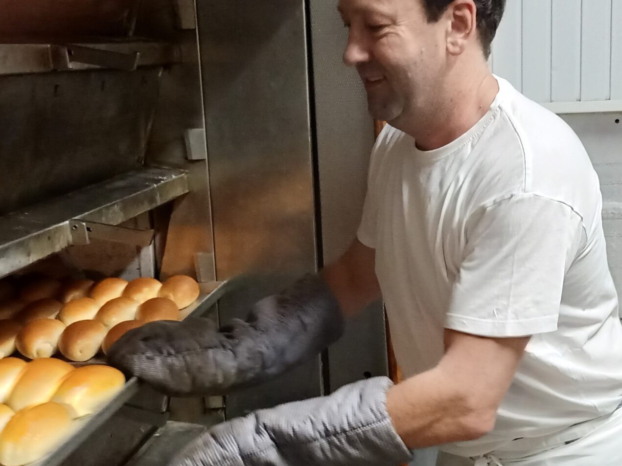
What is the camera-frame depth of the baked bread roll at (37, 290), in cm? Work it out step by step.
Edge pixels: (19, 295), (61, 283)
True size across the line of sight: about 8.6 cm
Size in pixels = sqrt((61 - 19)^2 + (295 - 283)^2) = 44 px
Focal length: about 900 px
Distance from the camera = focal length * true size / size in pixels = 900 * 8.6 / 44 = 175.9 cm
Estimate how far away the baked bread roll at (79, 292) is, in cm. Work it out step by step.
Edge pixels: (59, 295), (94, 283)
True size across the line of sight: about 7.4 cm
Size in pixels = sqrt((94 - 59)^2 + (295 - 283)^2) = 37 px
Distance from the camera = focal length * true size / size in pixels = 900 * 7.4 / 37 = 180.0 cm
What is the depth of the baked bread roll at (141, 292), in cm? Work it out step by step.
Edge pixels: (123, 291), (159, 290)
True size across the line of sight: about 7.3 cm
Size in pixels = sqrt((159 - 123)^2 + (291 - 290)^2) = 36 px
Distance from the camera = focal length * true size / size in pixels = 900 * 7.3 / 36 = 182.5 cm
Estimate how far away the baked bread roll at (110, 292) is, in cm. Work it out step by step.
Edge pixels: (89, 297), (126, 280)
True size across the line of sight: about 8.0 cm
Size in pixels = sqrt((126 - 89)^2 + (297 - 280)^2) = 41 px
Distance from the camera = focal length * true size / size in pixels = 900 * 8.0 / 41 = 175.6 cm
